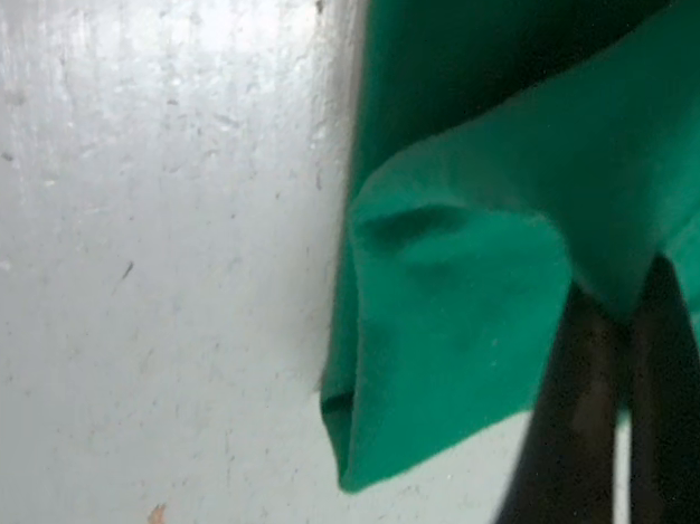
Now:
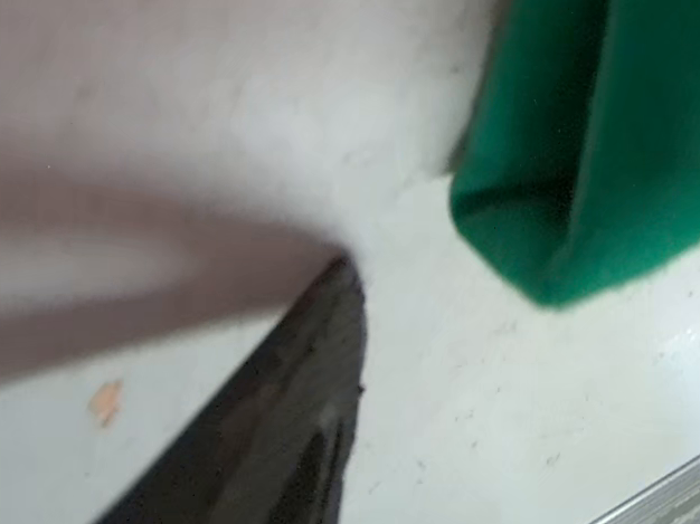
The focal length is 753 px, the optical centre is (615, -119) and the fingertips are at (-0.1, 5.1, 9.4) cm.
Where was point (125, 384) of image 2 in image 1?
[168, 507]
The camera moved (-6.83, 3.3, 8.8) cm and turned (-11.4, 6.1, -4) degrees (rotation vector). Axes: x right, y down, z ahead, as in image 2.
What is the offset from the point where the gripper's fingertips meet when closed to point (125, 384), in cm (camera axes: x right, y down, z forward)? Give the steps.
Match in image 1: (168, 507)
Lens distortion: small, but non-square pixels can throw off triangulation
Depth by eye ≈ 8.7 cm
Right of the camera ≈ -5.7 cm
Down from the camera ≈ 5.5 cm
From the fingertips = (right, down, depth) - fingertips = (-5.7, 5.5, 8.7) - (-0.1, 5.1, 9.4) = (-5.6, 0.4, -0.7) cm
Between the fingers? no
